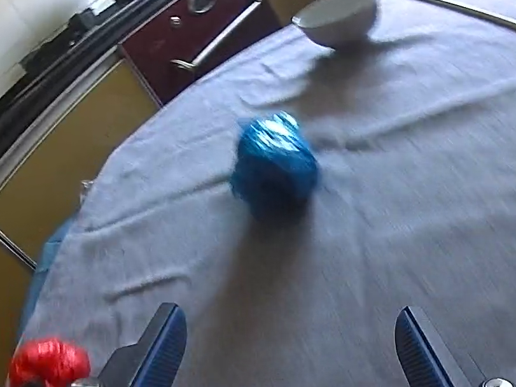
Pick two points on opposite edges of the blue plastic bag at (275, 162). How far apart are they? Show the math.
Physical size ≈ 6.7 cm
Endpoints: (231, 185), (309, 146)
Apparent size = √((309 − 231)² + (185 − 146)²) = 87 px
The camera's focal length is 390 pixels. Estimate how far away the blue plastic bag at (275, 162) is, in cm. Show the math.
Depth = focal length × physical size / apparent size = 390 × 6.7 / 87 = 30.0 cm
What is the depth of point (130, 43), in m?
0.707
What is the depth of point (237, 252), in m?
0.308
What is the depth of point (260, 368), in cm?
22.6
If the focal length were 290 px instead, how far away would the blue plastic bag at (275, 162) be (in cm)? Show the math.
Depth = focal length × physical size / apparent size = 290 × 6.7 / 87 = 22.3 cm
